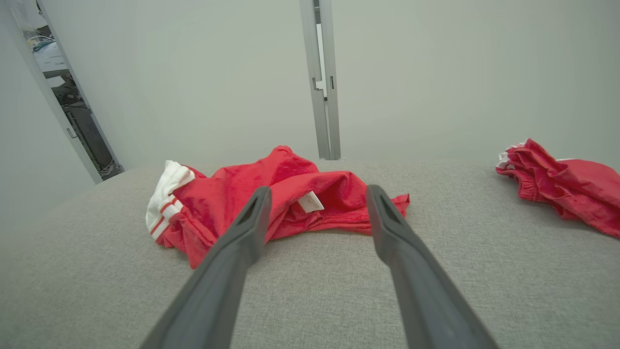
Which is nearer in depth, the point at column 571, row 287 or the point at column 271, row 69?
the point at column 571, row 287
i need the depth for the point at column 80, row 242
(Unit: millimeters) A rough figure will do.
350 mm
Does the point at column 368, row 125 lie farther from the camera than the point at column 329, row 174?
yes
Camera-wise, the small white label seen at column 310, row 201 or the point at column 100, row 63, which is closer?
the small white label seen at column 310, row 201
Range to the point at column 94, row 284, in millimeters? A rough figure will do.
275 mm
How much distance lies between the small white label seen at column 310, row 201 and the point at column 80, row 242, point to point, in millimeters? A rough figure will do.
364 mm
